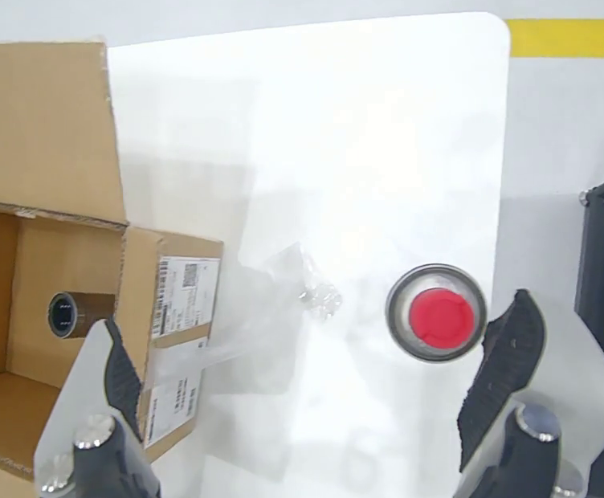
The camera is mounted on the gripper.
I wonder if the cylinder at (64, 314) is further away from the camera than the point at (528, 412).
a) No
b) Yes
b) Yes
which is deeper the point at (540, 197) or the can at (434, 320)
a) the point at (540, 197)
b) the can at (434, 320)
a) the point at (540, 197)
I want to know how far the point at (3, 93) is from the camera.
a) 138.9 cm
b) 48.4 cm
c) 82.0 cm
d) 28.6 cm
d) 28.6 cm
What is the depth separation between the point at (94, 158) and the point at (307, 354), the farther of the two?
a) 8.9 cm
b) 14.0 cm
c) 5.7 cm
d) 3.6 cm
b) 14.0 cm
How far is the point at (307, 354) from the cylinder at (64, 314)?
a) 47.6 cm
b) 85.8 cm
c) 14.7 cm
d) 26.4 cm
d) 26.4 cm
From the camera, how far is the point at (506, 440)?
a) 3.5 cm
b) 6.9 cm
b) 6.9 cm
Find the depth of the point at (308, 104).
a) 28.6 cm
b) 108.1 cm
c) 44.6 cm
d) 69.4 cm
c) 44.6 cm
